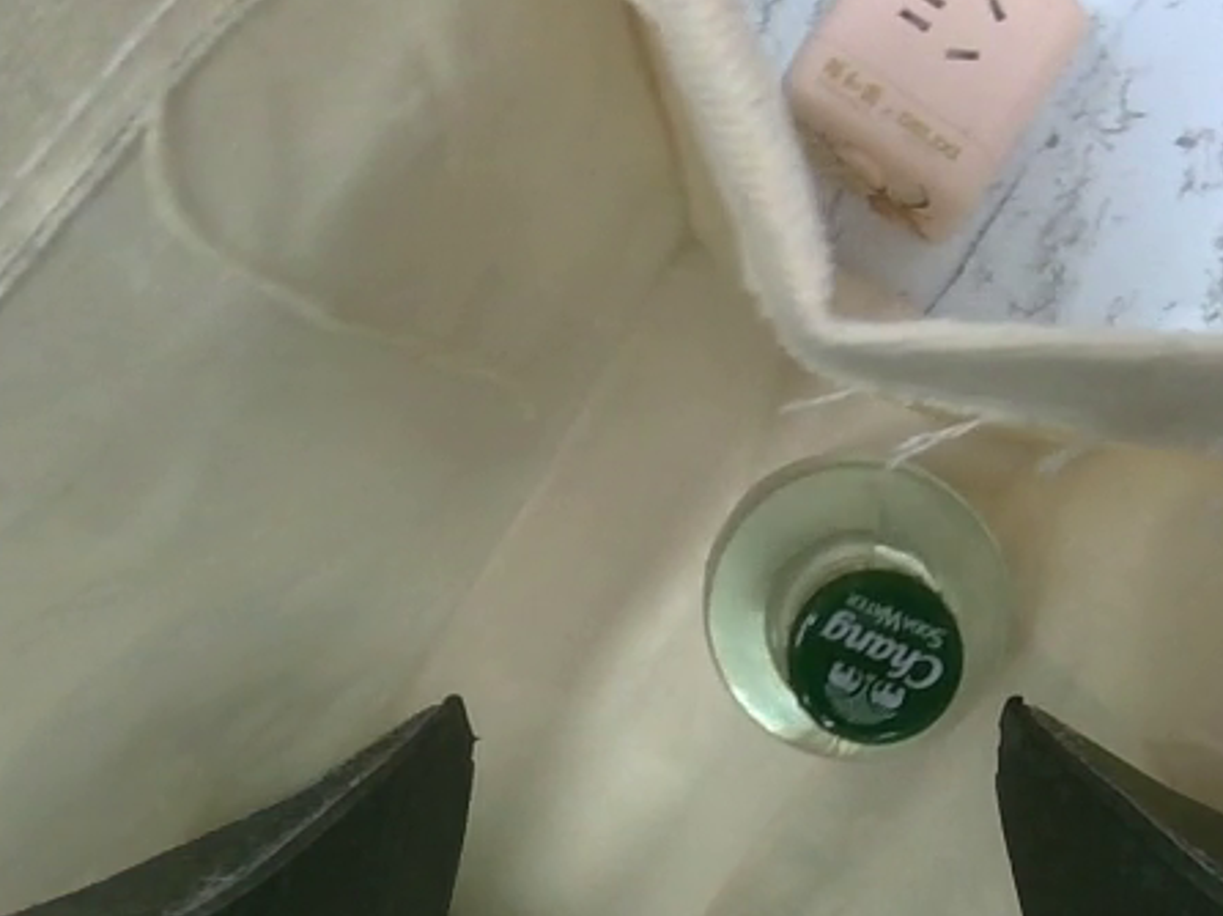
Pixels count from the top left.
Operator: Moving the canvas bag at (x=330, y=377) horizontally to reach the bottle cap at (x=873, y=651): right or left?
Options: left | right
Robot: right
Operator: Check this for me: is the bottle cap at (x=873, y=651) wider than 6 centimeters?
Options: No | Yes
Robot: No
Operator: To put the canvas bag at (x=330, y=377) at the bottle cap at (x=873, y=651), which way in the frame must it move? Answer with up or down.
Options: down | up
Robot: down
